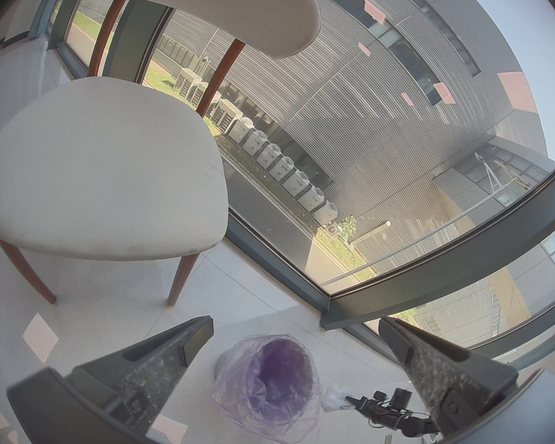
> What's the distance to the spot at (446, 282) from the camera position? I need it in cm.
44.7 cm.
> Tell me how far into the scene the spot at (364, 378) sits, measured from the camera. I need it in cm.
76.8 cm.
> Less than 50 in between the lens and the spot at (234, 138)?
Yes.
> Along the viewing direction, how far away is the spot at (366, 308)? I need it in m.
0.668 m.
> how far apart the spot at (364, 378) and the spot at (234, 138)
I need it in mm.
1438 mm.
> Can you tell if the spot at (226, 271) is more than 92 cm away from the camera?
No.
